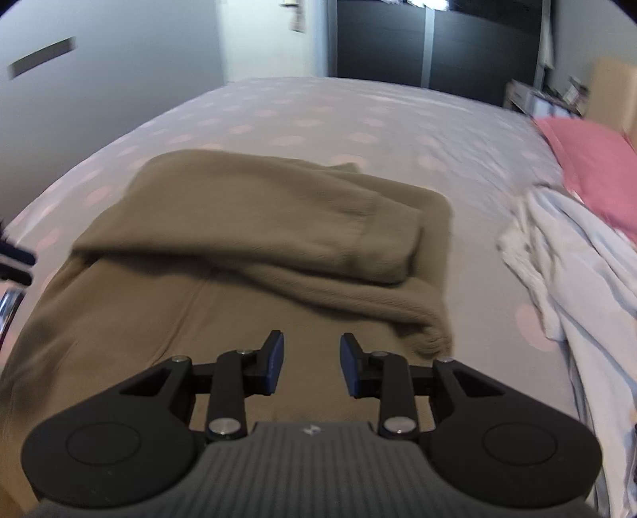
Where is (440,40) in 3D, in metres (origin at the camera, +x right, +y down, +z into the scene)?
(0.924, -1.713, 1.609)

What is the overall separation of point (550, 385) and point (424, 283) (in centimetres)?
18.9

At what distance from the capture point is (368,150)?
618 mm

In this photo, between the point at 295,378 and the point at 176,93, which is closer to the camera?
the point at 295,378

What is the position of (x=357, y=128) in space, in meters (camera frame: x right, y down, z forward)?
(0.107, -0.367, 0.719)

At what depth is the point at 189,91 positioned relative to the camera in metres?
1.994

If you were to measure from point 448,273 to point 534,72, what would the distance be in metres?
2.355

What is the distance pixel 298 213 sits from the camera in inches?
13.16

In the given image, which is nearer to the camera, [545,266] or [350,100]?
[545,266]

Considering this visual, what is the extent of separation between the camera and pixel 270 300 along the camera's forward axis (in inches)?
11.94

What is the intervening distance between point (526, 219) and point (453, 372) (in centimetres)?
44.6

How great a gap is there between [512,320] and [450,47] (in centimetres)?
230.0

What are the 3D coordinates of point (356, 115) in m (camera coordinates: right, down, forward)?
(0.119, -0.459, 0.808)

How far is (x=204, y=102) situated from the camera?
107.0cm

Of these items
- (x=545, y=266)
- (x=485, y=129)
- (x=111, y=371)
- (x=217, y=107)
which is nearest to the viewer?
(x=111, y=371)

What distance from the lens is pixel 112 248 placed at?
317mm

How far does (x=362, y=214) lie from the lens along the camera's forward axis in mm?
343

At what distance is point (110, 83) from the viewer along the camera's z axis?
1283 millimetres

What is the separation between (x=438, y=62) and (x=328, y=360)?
2.401 metres

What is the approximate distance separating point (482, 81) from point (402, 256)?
230.5 cm

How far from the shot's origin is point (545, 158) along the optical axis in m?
0.689

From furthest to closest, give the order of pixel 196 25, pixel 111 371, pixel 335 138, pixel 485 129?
pixel 196 25, pixel 485 129, pixel 335 138, pixel 111 371

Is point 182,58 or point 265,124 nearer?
point 265,124
